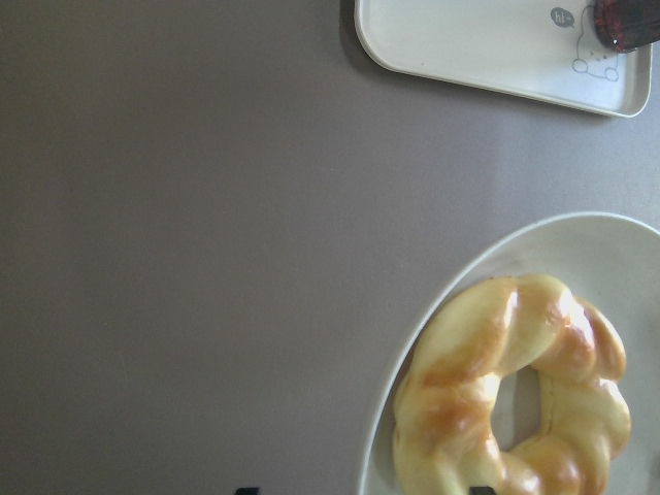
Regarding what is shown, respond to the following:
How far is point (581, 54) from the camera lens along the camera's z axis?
43.4cm

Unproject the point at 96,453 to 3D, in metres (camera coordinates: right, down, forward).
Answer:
(-0.135, 0.117, 0.275)

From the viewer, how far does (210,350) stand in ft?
0.988

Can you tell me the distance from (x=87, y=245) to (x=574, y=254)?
25.7cm

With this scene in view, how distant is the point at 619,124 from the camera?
18.00 inches

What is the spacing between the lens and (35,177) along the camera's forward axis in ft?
0.860

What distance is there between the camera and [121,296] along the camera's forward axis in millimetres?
280

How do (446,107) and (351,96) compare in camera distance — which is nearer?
(351,96)

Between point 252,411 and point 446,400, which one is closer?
point 446,400

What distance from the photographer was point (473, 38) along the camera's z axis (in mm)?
381

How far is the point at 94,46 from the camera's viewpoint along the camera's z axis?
0.272 m

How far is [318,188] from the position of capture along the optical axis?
33.0 centimetres

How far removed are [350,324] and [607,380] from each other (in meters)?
0.172

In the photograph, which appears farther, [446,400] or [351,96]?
[351,96]

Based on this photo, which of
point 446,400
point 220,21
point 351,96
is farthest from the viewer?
point 351,96

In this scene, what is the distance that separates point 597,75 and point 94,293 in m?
0.458

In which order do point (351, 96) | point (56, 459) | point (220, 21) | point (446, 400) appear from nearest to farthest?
point (446, 400) → point (56, 459) → point (220, 21) → point (351, 96)

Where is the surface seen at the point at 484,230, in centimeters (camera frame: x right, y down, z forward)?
(12.4, -1.6, 38.7)

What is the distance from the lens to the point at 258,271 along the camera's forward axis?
0.313m

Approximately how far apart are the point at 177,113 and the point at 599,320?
0.252 m

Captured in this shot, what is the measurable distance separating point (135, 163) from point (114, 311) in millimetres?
88

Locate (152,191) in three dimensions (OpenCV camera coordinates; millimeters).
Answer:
(-106, -35, 286)

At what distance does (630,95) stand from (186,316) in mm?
455
